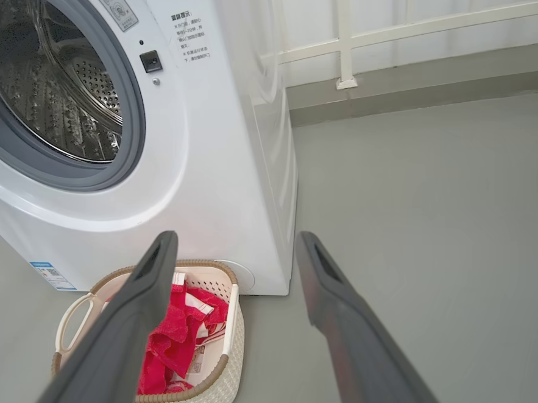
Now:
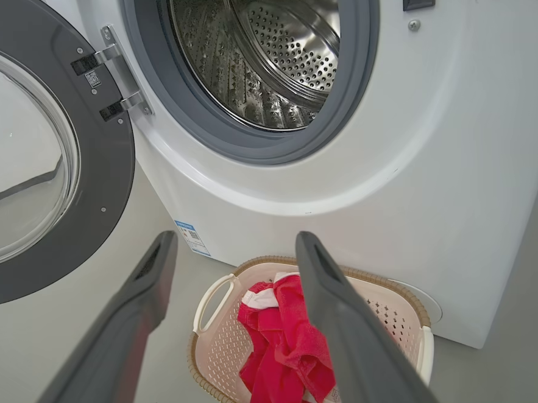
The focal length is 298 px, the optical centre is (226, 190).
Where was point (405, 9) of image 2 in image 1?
[147, 71]
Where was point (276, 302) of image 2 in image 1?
hidden
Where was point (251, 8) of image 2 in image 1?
[76, 62]
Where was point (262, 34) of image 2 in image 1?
[90, 83]
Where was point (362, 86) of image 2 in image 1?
[142, 121]
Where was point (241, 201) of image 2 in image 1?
[86, 226]
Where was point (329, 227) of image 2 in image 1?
[157, 229]
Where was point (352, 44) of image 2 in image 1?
[124, 95]
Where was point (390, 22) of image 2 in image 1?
[142, 79]
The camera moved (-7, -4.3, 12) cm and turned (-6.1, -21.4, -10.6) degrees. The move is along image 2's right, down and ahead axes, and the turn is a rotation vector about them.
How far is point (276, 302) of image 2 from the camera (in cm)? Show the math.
Same point in image 1: hidden, so can't triangulate
Depth ~ 42.9 cm
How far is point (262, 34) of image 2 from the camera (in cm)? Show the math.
Same point in image 1: (90, 83)
Lens distortion: small
Corrected for the turn = (90, 83) rotated by (6.1, 21.4, 10.6) degrees = (229, 43)
Shift in x = 229 - 262 = -33 px
Pixels from centre = 229 - 226 = 3 px
Depth = (focal length * move right - pixels from centre * move ahead) / shift = (298 * (-7) - 3 * 12) / (-33) = (-2086 - 36) / (-33) = -2122 / (-33) = 64.3 cm
